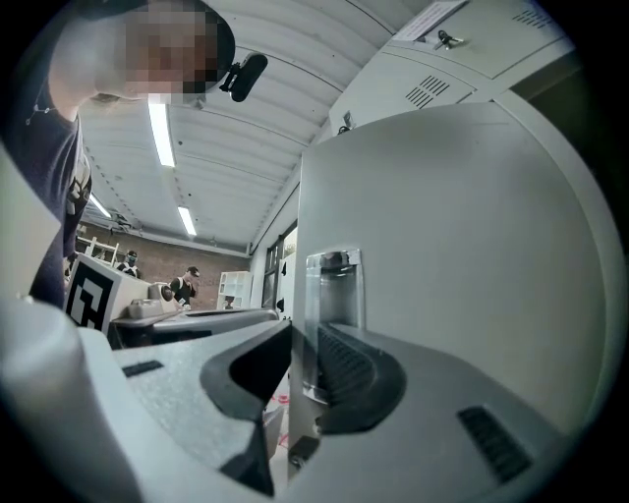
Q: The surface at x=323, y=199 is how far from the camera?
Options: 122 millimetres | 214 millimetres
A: 122 millimetres
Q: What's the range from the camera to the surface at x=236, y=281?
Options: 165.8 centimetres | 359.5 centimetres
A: 359.5 centimetres
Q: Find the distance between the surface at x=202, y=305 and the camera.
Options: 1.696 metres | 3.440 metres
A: 3.440 metres
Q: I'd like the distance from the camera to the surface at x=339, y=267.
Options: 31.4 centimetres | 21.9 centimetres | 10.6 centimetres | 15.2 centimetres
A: 10.6 centimetres
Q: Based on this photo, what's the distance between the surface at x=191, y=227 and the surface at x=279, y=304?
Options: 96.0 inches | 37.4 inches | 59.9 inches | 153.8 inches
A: 96.0 inches
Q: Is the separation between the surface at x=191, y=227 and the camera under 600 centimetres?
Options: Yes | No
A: Yes
